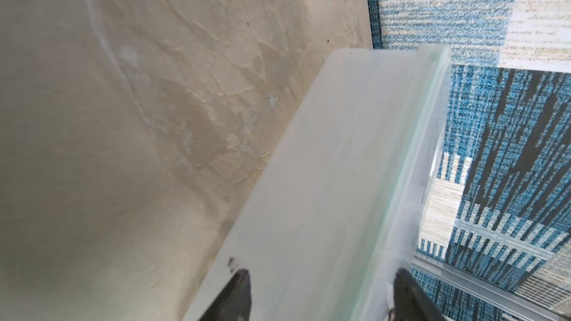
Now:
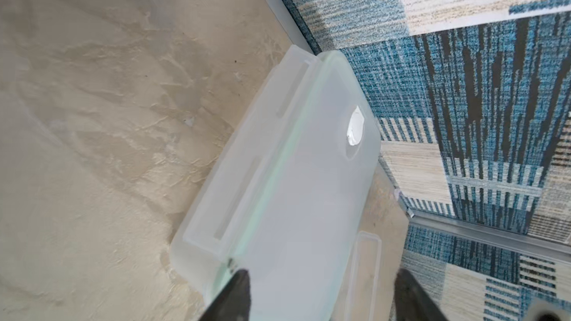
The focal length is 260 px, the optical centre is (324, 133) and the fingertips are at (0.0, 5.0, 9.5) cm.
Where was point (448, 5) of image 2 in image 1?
[560, 45]
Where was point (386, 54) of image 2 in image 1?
[457, 80]
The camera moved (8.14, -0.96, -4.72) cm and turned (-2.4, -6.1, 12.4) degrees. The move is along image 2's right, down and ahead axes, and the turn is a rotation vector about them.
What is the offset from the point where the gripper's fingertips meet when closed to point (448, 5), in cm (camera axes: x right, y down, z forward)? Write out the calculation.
Same point in image 1: (560, 45)
Lens distortion: small
With the camera's turn undone = (560, 45) rotated by (2.4, 6.1, -12.4) degrees = (591, -36)
Disparity in x = 591 - 448 = 143 px
Pixels from centre = 591 - 324 = 267 px
Depth = (focal length * move right - pixels from centre * move ahead) / disparity = (260 * 8.14 - 267 * (-4.72)) / 143 = (2116.4 - (-1260.24)) / 143 = 3376.64 / 143 = 23.6 cm
Right of the camera: about 11.3 cm
Down from the camera: about -10.9 cm
Offset = (right, down, depth) - fingertips = (11.3, -10.9, 23.6) - (0.0, 5.0, 9.5) = (11.3, -15.9, 14.1) cm
Between the fingers? no
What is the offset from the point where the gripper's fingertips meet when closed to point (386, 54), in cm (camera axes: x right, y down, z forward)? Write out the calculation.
Same point in image 1: (457, 80)
Lens distortion: small
With the camera's turn undone = (457, 80) rotated by (2.4, 6.1, -12.4) degrees = (479, 32)
Disparity in x = 479 - 386 = 93 px
Pixels from centre = 479 - 324 = 155 px
Depth = (focal length * move right - pixels from centre * move ahead) / disparity = (260 * 8.14 - 155 * (-4.72)) / 93 = (2116.4 - (-731.6)) / 93 = 2848 / 93 = 30.6 cm
Right of the camera: about 7.3 cm
Down from the camera: about -8.7 cm
Offset = (right, down, depth) - fingertips = (7.3, -8.7, 30.6) - (0.0, 5.0, 9.5) = (7.3, -13.7, 21.1) cm
Between the fingers? no
